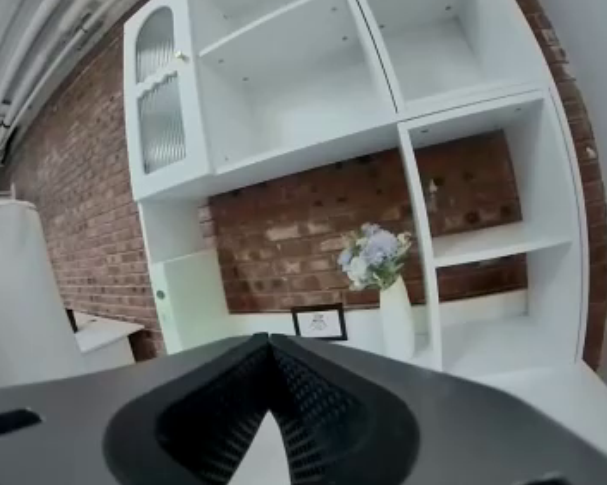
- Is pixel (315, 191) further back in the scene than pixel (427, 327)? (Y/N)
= Y
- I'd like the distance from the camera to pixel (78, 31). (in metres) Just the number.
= 0.946
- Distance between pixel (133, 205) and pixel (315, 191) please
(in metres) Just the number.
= 0.942
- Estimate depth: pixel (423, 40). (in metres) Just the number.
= 0.578
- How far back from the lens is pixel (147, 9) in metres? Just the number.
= 0.549
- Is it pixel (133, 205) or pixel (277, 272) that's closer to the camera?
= pixel (277, 272)
